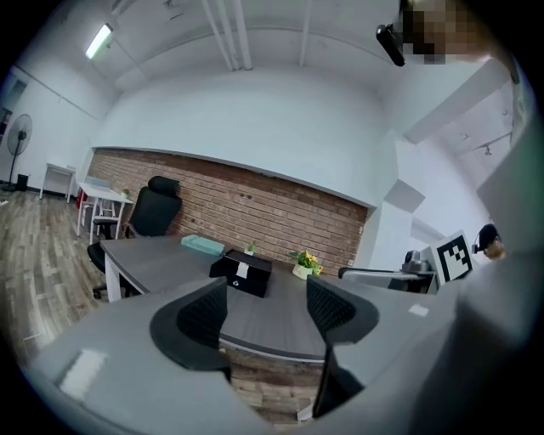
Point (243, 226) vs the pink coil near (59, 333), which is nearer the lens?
No pink coil in view
Work out how far the box near (241, 273) is from the camera's viewpoint.
Around 20.4 inches
Quick one: depth of point (348, 257)?
Around 40.2 inches
